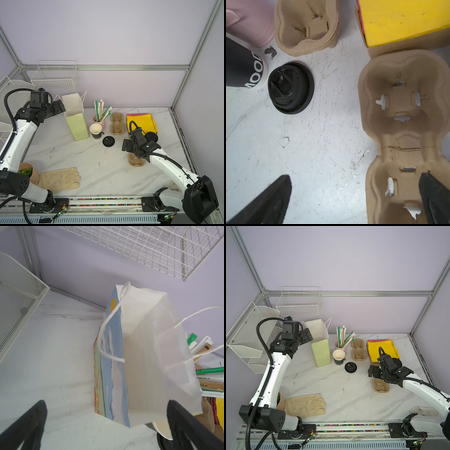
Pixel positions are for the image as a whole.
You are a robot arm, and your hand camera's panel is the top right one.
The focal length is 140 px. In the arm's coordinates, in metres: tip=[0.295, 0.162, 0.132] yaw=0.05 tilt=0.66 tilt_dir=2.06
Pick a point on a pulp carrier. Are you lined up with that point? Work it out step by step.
Pulp carrier: at (406, 111)
Spot straight below the gripper: (376, 147)
Offset right in the picture: about 0.044 m
Offset up in the picture: about 0.051 m
Picture right, in the arm's axes = (cos(yaw), sin(yaw)) = (cos(0.05), sin(0.05)) = (0.999, 0.050)
Picture up, in the arm's axes = (-sin(yaw), cos(yaw)) = (-0.050, 0.999)
Move = offset right * picture right + offset up * picture up = 0.044 * (0.999, 0.050) + 0.051 * (-0.050, 0.999) = (0.041, 0.053) m
Goal = tip + move = (0.295, 0.162) + (0.041, 0.053) = (0.336, 0.215) m
Distance to move = sqrt(0.041^2 + 0.053^2) = 0.067 m
Lined up (within 0.02 m)? 0.067 >= 0.02, so no
